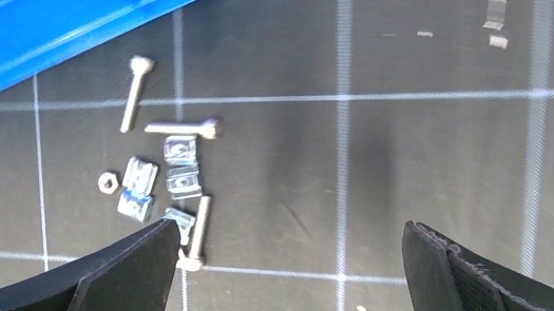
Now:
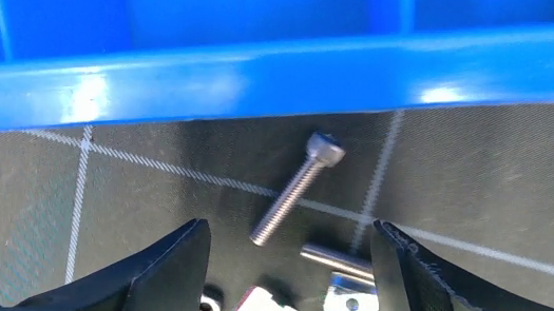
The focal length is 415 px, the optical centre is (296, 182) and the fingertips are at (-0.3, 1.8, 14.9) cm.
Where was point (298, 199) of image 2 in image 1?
[137, 101]
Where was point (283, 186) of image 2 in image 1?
[126, 95]
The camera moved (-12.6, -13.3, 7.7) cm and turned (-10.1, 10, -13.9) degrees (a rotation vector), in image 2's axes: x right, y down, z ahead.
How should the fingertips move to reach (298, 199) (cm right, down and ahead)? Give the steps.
In image 1: (137, 101)
Lens distortion: small
Corrected for the turn = (137, 101) rotated by (10.1, -10, 13.9) degrees = (72, -41)
Parallax in y = -41 - 199 = -240 px
Pixels from centre = -41 - 182 = -223 px
Depth = (focal length * move down - pixels from centre * move ahead) / parallax = (415 * (-13.3) - (-223) * 7.7) / (-240) = (-5519.5 - (-1717.1)) / (-240) = -3802.4 / (-240) = 15.8 cm
Right of the camera = (x - centre x) * depth / focal length = (298 - 296) * 15.8 / 415 = 0.1 cm
Down from the camera = (y - centre y) * depth / focal length = (199 - 182) * 15.8 / 415 = 0.6 cm
From the fingertips = (right, down, depth) - fingertips = (0.1, 0.6, 15.8) - (-0.3, 1.8, 14.9) = (0.4, -1.2, 0.9) cm
Between the fingers? maybe
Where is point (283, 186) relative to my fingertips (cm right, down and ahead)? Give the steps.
In image 1: (126, 95)
Lens distortion: small
Corrected for the turn = (126, 95) rotated by (10.1, -10, 13.9) degrees = (60, -52)
Parallax in y = -52 - 186 = -238 px
Pixels from centre = -52 - 182 = -234 px
Depth = (focal length * move down - pixels from centre * move ahead) / parallax = (415 * (-13.3) - (-234) * 7.7) / (-238) = (-5519.5 - (-1801.8)) / (-238) = -3717.7 / (-238) = 15.6 cm
Right of the camera = (x - centre x) * depth / focal length = (283 - 296) * 15.6 / 415 = -0.5 cm
Down from the camera = (y - centre y) * depth / focal length = (186 - 182) * 15.6 / 415 = 0.2 cm
From the fingertips = (right, down, depth) - fingertips = (-0.5, 0.2, 15.6) - (-0.3, 1.8, 14.9) = (-0.2, -1.6, 0.7) cm
Between the fingers? no
